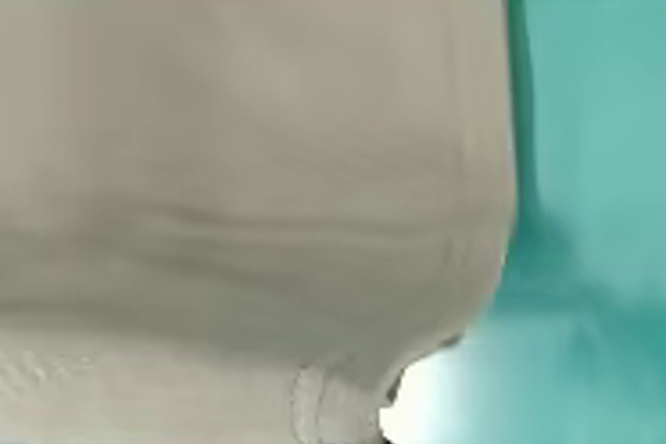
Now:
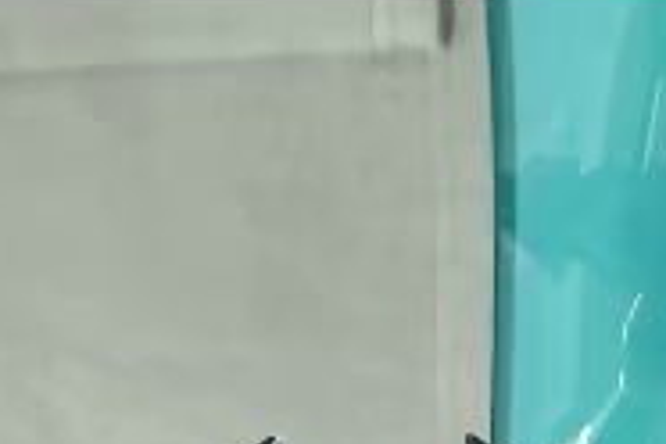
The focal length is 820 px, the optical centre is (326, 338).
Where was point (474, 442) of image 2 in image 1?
on the gripper
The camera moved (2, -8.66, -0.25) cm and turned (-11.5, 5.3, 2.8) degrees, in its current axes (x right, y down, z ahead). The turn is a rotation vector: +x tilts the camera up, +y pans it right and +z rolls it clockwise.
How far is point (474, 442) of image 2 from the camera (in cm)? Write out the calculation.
In image 1: it moves with the camera, so can't triangulate
Estimated depth ~ 16.4 cm
